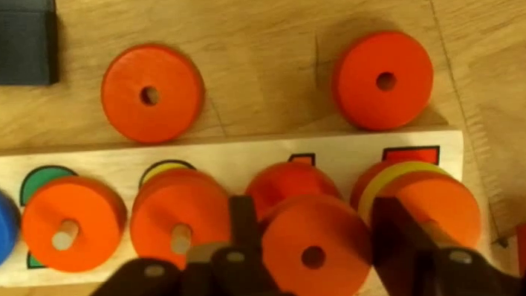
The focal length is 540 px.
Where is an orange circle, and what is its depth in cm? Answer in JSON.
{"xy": [151, 66], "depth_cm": 19.4}
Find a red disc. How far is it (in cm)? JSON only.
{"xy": [382, 81], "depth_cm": 20.1}
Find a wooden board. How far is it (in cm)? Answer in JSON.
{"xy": [233, 159], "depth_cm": 20.2}
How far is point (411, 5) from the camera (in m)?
0.203
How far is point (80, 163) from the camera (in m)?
0.202
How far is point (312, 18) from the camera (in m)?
0.204
